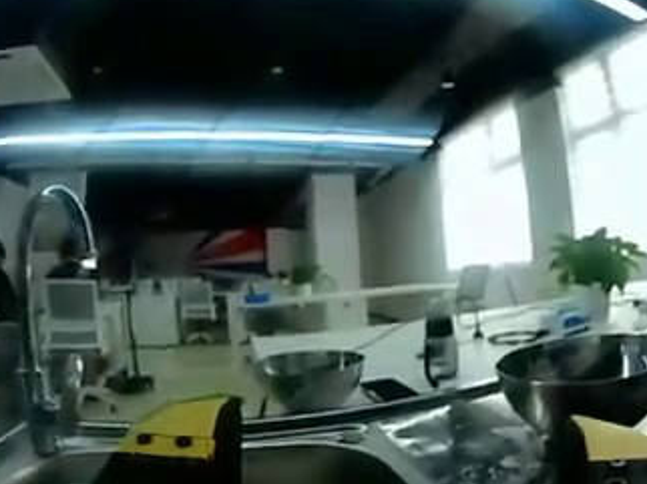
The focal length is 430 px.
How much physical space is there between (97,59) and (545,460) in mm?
3496

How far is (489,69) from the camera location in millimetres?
3616

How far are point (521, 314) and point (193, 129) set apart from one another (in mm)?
3593

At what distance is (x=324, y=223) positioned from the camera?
605.4 centimetres

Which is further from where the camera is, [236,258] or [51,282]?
[236,258]

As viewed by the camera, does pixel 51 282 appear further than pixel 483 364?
Yes

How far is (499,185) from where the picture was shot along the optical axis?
4405mm

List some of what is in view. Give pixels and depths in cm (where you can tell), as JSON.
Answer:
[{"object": "curved faucet", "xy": [29, 324]}, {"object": "dark bottle", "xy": [437, 348], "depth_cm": 86.2}, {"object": "bowl", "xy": [587, 378]}, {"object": "potted plant", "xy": [599, 260], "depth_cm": 130.1}]

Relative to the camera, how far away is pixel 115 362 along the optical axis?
12.661 feet

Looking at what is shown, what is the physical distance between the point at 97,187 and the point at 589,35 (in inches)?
212.78

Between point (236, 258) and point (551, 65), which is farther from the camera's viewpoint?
point (236, 258)

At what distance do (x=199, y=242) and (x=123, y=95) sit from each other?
8.041 feet

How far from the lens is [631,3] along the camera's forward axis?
205.3 centimetres

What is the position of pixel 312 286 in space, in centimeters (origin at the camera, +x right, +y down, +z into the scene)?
(-13.3, 50.4, 490.0)

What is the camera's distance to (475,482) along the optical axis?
0.319 metres

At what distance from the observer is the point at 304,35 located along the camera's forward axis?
9.652 ft

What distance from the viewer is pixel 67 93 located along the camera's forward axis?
2.922m

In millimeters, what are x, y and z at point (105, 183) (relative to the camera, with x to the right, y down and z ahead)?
(-2661, -652, 4633)
